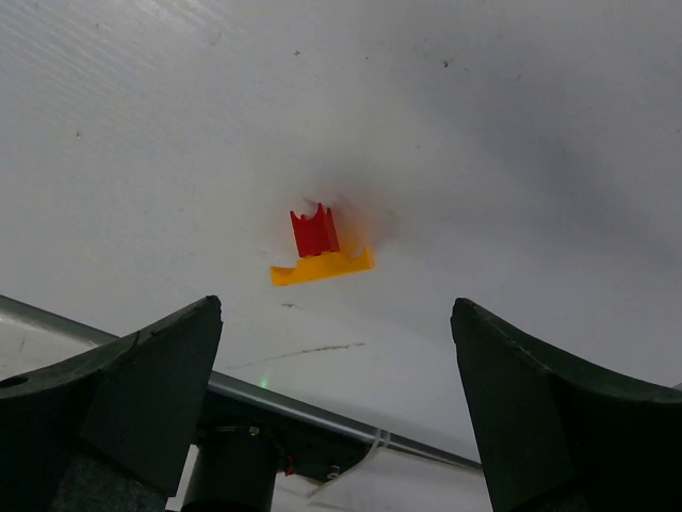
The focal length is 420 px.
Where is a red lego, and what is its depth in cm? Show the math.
Pixel: (313, 232)
Endpoints: (294, 234), (334, 226)
Size in pixels = sqrt((334 - 294)^2 + (234 - 226)^2) = 41 px
True size ≈ 1.9 cm
Distance from the camera = focal length * true size / size in pixels = 420 * 1.9 / 41 = 19.5 cm
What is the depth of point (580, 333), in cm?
26.3
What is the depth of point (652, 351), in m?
0.27
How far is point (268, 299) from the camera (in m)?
0.25
